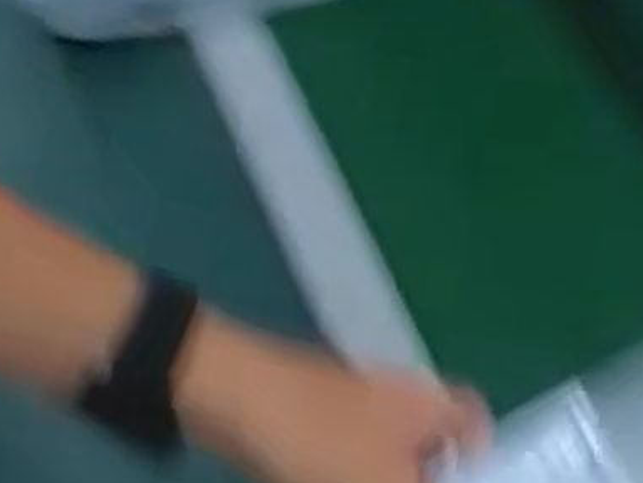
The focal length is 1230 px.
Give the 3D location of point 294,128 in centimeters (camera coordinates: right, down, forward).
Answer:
(-1.7, -7.3, 78.6)

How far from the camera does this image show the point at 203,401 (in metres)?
0.457

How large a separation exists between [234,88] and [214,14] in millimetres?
50

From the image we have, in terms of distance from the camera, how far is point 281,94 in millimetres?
797

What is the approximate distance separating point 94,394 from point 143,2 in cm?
36.1

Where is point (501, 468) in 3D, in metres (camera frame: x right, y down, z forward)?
(0.067, 0.084, 0.466)

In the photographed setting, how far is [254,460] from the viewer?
1.522ft

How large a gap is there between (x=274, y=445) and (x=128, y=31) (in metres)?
0.387

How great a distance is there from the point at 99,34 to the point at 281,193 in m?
0.153

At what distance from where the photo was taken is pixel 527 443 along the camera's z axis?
469mm

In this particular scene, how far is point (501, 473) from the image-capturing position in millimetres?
466

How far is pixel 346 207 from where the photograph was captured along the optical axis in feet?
2.568

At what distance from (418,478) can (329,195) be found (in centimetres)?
33.6

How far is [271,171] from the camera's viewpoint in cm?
77.9

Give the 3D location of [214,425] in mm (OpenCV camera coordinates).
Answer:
(-40, 67, 461)

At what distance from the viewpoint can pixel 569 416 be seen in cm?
46.6

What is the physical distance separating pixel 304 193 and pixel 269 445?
0.336 metres

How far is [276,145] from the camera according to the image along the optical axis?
779 millimetres
